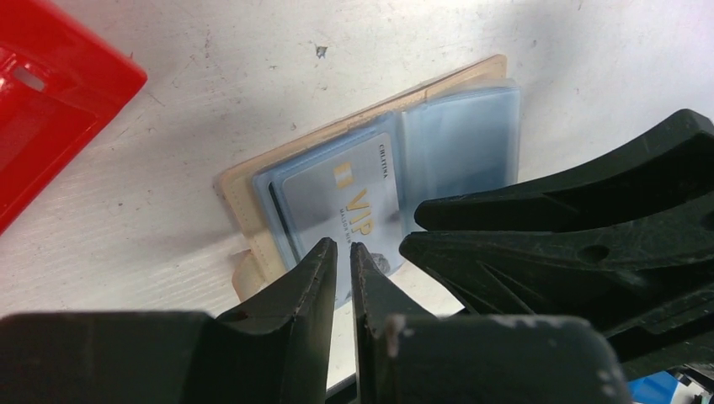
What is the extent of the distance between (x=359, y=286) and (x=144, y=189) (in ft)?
0.296

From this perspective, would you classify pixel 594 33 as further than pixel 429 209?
Yes

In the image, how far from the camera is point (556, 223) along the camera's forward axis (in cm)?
16.5

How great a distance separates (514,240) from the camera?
0.146 m

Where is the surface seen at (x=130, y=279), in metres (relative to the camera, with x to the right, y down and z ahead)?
(-0.090, 0.029, 0.144)

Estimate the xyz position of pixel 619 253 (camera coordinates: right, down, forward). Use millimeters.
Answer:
(88, 16, 120)

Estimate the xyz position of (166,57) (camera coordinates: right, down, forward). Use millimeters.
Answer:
(-61, -48, 116)

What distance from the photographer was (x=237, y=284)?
0.562 feet

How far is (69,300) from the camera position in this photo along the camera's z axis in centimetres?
13.6

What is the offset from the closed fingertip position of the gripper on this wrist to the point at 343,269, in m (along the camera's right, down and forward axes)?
(-0.001, 0.016, 0.041)

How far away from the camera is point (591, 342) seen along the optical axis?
31 millimetres

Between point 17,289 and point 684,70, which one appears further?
point 684,70

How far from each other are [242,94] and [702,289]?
16.3cm

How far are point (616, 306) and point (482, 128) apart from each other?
97 millimetres

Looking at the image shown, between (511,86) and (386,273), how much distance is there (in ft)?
0.393

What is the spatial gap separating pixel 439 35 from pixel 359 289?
5.12 inches

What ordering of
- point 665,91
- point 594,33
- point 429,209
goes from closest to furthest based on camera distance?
point 429,209 → point 594,33 → point 665,91

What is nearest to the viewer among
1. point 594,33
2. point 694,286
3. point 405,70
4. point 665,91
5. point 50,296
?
point 694,286

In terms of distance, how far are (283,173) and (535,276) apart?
11.2cm

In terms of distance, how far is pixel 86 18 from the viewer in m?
0.102

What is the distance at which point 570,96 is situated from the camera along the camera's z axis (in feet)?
0.804

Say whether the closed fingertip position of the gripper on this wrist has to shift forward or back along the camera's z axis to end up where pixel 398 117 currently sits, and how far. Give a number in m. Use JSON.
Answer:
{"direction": "forward", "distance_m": 0.022}

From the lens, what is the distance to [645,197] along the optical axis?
5.73 inches

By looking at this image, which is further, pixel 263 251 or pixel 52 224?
pixel 263 251

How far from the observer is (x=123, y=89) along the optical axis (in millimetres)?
86

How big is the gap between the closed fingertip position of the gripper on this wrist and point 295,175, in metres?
0.037

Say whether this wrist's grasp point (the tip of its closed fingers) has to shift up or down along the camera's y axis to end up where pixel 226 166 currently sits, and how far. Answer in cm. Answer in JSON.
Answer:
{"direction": "up", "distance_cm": 3.3}
